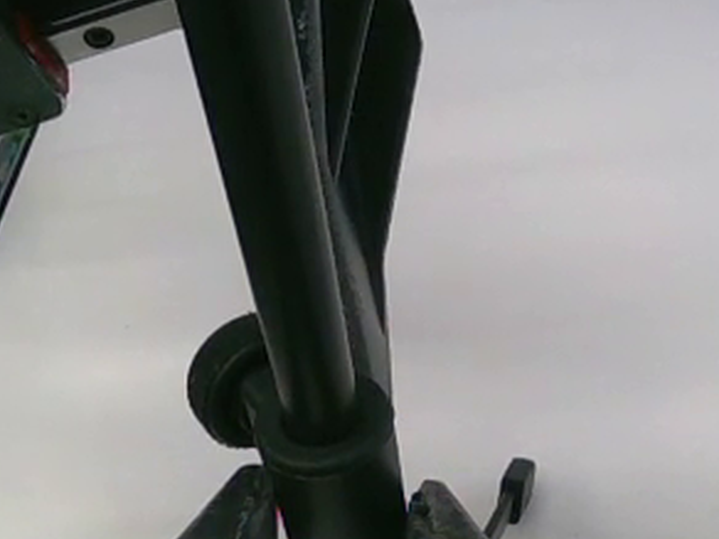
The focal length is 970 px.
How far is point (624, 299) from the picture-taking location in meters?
0.367

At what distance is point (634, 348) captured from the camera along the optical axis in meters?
0.347

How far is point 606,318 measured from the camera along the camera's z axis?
1.181ft

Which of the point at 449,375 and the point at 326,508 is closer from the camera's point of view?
the point at 326,508

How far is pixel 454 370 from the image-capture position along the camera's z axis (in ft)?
1.147

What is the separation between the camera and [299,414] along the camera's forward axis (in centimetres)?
12.3

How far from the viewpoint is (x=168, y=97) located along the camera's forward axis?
20.70 inches

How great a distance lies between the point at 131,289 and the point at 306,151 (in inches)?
12.67

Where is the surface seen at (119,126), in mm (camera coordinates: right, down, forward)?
(-125, -73, 510)

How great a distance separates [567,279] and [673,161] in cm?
9.1

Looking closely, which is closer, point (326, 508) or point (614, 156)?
point (326, 508)

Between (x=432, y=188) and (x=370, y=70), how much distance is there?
10.08 inches

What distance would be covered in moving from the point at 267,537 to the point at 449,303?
0.268 metres

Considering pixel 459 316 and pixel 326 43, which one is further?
pixel 459 316

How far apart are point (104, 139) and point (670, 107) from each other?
0.280 metres

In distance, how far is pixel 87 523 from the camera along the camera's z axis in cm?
31.7

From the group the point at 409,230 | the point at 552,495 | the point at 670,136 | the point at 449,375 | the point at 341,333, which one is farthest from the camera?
the point at 670,136

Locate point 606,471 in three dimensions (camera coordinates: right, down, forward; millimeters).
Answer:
(80, 66, 307)

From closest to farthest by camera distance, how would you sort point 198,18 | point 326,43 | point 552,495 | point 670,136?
point 198,18 < point 326,43 < point 552,495 < point 670,136

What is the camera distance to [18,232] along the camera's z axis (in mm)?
451

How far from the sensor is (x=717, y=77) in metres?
0.476

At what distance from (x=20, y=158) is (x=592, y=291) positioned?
11.92 inches

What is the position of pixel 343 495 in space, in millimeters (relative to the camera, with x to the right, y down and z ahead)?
(-2, 30, 126)
